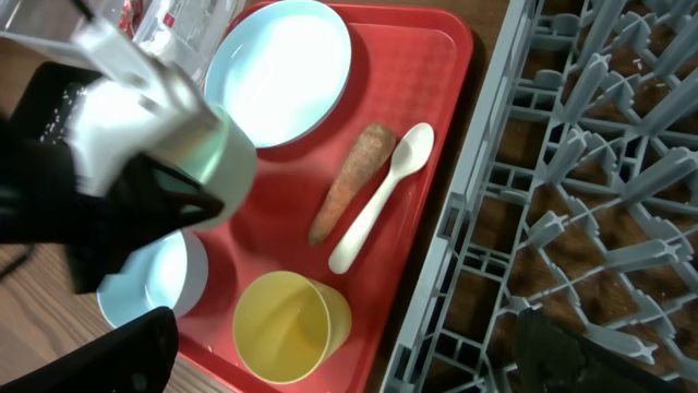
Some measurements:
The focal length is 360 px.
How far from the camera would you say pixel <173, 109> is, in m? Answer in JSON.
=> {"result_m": 0.172}
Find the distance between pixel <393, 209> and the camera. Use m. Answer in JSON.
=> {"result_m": 0.328}
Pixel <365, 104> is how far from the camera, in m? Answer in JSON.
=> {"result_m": 0.366}
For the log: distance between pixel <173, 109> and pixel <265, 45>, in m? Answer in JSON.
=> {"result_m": 0.293}
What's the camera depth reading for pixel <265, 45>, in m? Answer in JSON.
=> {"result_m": 0.429}
